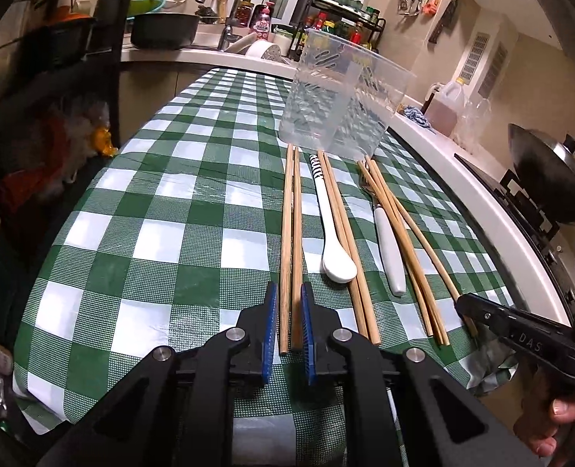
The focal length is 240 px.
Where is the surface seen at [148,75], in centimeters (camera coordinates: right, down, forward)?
(-44.1, -49.6, 53.5)

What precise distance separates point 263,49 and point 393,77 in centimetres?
65.7

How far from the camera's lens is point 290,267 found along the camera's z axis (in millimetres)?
156

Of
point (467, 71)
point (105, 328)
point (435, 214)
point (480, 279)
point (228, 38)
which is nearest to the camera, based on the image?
point (105, 328)

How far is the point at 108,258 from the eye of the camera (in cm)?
11.7

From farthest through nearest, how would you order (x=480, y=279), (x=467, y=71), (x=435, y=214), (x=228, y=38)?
(x=228, y=38)
(x=467, y=71)
(x=435, y=214)
(x=480, y=279)

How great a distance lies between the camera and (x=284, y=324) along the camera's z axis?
0.12 metres

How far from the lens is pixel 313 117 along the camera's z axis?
276 mm

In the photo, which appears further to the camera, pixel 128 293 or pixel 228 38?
pixel 228 38

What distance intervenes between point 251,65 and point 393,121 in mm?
443

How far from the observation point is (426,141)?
408 mm

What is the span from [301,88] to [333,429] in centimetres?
31.5

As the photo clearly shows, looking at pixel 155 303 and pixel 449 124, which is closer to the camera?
pixel 155 303

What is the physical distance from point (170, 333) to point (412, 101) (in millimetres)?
1080

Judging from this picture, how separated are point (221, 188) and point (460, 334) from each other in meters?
0.24

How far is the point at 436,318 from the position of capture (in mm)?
154

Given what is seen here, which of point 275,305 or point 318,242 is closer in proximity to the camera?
point 275,305

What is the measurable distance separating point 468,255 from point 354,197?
0.591 feet

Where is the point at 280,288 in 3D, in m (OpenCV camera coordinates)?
(-0.004, 0.033, 0.143)

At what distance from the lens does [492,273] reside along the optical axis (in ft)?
0.79

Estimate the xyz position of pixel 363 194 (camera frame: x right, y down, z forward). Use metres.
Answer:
(0.084, -0.043, 0.254)

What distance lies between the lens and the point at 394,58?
0.78m

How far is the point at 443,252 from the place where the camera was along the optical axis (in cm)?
22.9
